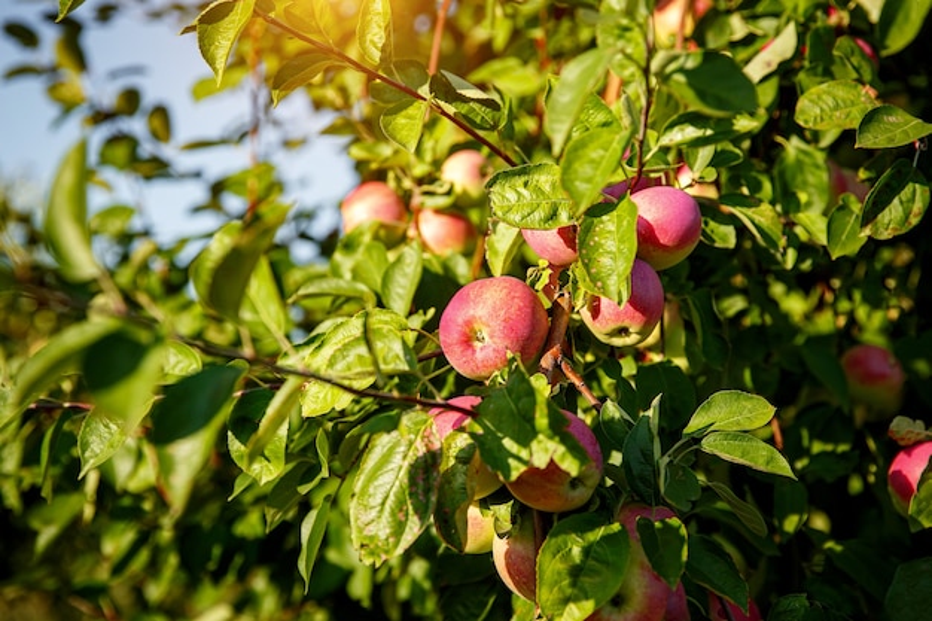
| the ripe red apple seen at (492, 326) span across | 3 inches |
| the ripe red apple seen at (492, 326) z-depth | 29 inches |
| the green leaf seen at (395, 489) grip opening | 2 inches |
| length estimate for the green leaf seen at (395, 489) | 4 inches |
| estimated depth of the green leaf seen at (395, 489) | 26 inches |
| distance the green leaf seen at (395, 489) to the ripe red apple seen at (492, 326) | 5 inches |
